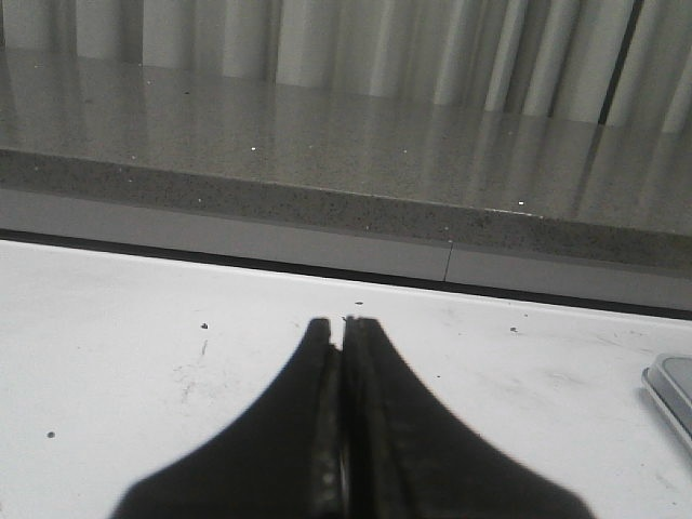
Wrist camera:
Which one is more distant from the lens: pixel (205, 27) or pixel (304, 386)? -> pixel (205, 27)
In this picture, how far from the camera is pixel (676, 256)? Report lengths in centimetres. -> 52
distance camera pixel (389, 457)
Report lengths in centimetres. -> 6
So how far is pixel (309, 71) from pixel (60, 53)? Report lengths in centimetres. -> 51
Pixel (389, 457) to pixel (676, 256), how far? Report lengths in centimetres. -> 56
